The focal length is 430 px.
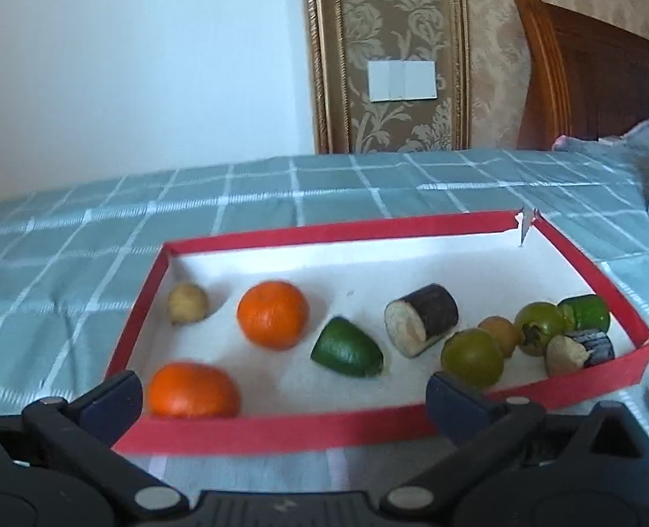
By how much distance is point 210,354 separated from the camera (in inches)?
10.29

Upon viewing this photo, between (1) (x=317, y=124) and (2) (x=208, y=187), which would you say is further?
(1) (x=317, y=124)

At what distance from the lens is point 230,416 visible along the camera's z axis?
0.607 ft

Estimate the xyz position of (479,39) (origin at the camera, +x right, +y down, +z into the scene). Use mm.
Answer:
(417, -582, 966)

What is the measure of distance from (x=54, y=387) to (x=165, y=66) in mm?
732

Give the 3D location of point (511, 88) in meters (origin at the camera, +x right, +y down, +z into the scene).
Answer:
(0.534, -0.488, 1.065)

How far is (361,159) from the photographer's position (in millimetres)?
637

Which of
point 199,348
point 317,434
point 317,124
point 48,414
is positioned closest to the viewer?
point 48,414

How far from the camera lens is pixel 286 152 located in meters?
0.939

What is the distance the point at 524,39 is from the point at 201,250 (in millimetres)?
1145

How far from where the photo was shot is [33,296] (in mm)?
326

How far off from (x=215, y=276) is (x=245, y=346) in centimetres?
9.4

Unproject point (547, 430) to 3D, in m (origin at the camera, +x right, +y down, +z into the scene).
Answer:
(0.053, 0.038, 0.086)

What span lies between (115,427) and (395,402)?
15.4 centimetres

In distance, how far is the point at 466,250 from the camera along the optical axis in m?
0.361

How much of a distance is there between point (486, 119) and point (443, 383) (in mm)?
1116

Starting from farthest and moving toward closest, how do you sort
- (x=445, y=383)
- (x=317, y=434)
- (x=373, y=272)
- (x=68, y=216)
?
(x=68, y=216), (x=373, y=272), (x=317, y=434), (x=445, y=383)

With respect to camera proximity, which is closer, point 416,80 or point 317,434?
point 317,434

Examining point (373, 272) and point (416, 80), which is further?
point (416, 80)

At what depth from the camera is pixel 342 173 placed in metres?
0.576

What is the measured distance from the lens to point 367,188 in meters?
0.519

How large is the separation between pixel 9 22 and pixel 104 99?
0.935 ft

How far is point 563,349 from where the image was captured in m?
0.209
